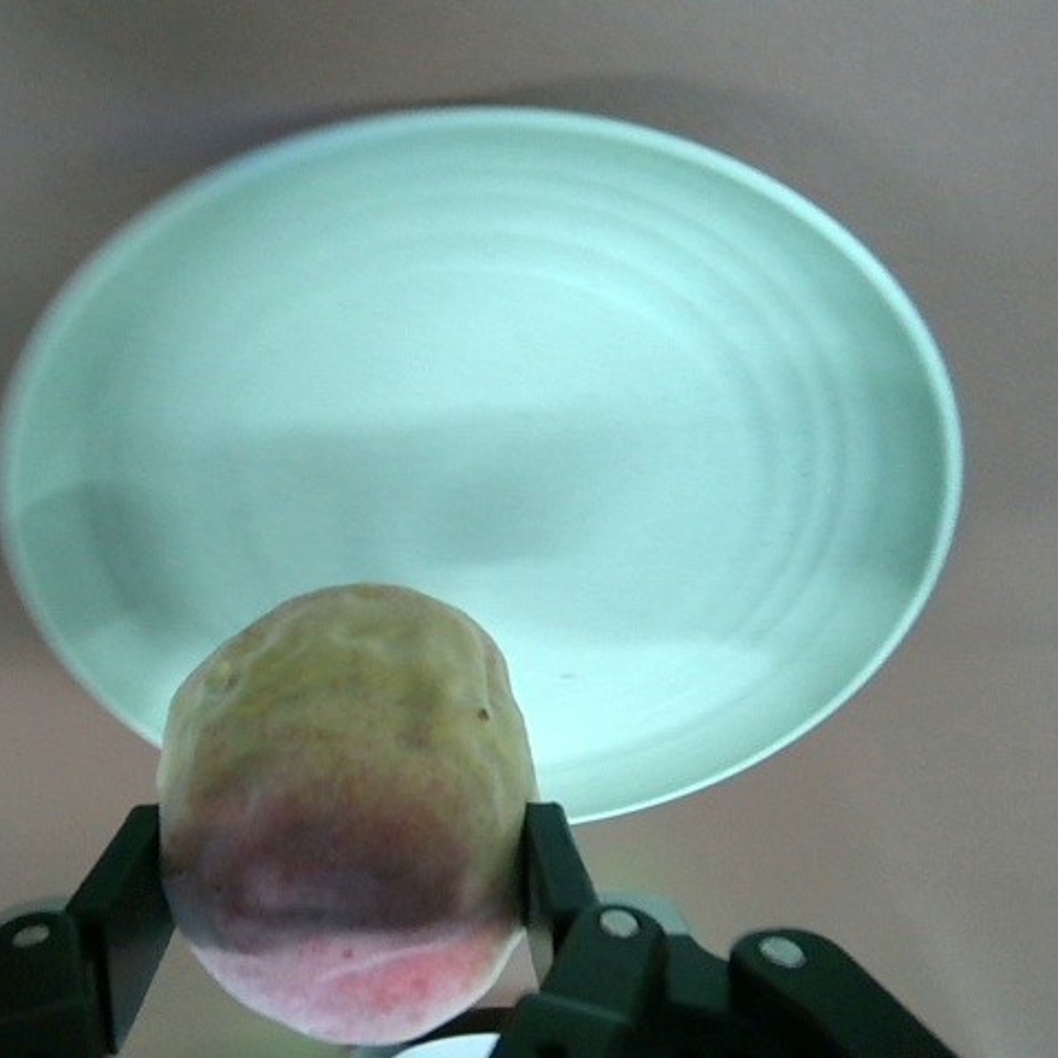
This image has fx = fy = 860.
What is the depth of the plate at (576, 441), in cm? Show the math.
Actual span ≈ 20.8 cm
Edges: (20, 364), (950, 537)
Apparent span = √((950 − 20)² + (537 − 364)²) = 946 px
Depth = focal length × actual span / apparent span = 860 × 20.8 / 946 = 18.9 cm
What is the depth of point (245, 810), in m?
0.130
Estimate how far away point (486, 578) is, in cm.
23.1
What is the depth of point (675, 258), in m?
0.170
